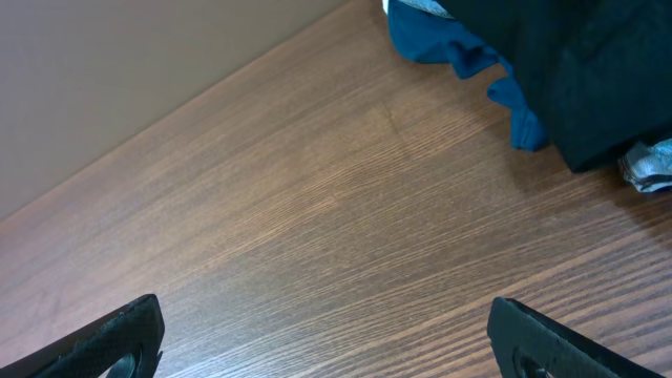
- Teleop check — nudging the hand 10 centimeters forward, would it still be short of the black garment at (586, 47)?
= yes
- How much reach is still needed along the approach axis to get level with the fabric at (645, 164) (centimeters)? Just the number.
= 9.8
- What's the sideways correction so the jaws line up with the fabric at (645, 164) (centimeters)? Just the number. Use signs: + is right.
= 16.5
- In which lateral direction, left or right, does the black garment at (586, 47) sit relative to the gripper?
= right
